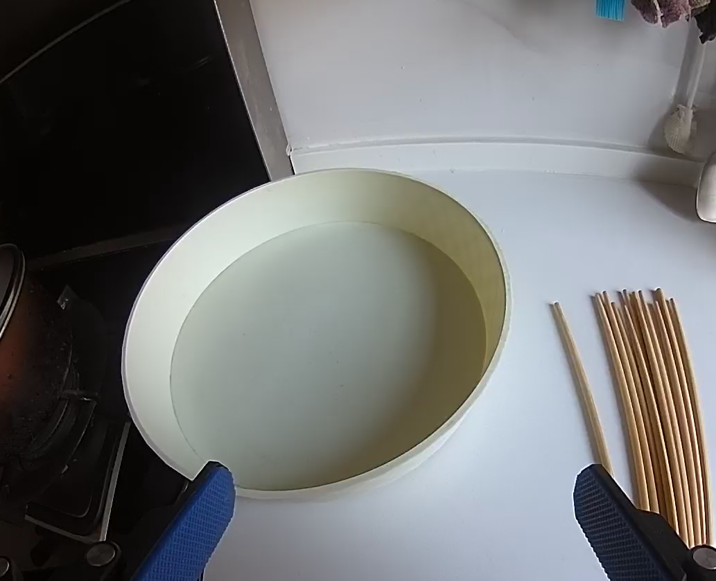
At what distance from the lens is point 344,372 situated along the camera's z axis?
30.5 centimetres

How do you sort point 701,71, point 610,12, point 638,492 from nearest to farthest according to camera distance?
1. point 638,492
2. point 610,12
3. point 701,71

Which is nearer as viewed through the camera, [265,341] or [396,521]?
[396,521]

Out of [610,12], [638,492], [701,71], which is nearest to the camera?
[638,492]

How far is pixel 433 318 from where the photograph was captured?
12.73 inches

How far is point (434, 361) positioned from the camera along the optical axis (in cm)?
29.9

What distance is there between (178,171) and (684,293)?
0.55 meters

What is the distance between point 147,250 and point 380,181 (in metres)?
0.32

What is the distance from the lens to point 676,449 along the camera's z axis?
23.5 cm

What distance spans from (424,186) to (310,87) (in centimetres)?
20.5

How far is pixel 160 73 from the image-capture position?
345mm

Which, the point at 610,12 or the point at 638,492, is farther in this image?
the point at 610,12

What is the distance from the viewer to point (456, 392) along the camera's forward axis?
279mm

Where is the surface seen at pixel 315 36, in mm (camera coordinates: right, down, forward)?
(-52, -271, 393)

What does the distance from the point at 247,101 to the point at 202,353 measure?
241 millimetres

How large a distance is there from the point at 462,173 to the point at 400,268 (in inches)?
7.62

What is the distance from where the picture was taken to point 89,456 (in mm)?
315

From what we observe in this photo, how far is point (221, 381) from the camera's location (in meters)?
0.32

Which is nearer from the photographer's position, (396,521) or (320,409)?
(396,521)

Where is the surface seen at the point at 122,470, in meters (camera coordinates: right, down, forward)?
(-0.212, 0.148, 0.308)

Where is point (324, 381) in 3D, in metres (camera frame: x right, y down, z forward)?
(-0.025, 0.065, 0.303)

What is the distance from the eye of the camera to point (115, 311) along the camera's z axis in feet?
1.44

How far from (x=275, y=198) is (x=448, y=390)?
0.777 ft
